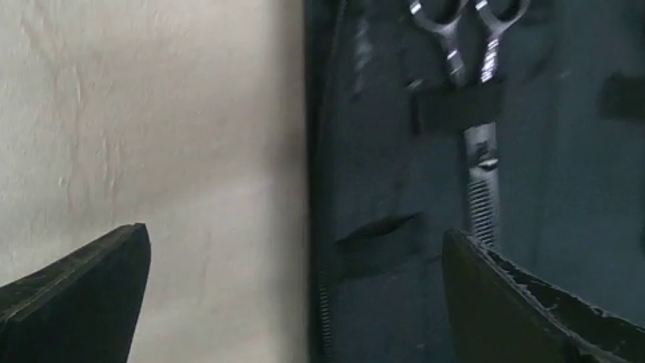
- how much left or right till im lined up with the strapped scissors
- Right by 0.069 m
- The strapped scissors: how far in front of the fingers, along the direction the hand points?
- Approx. 0.063 m
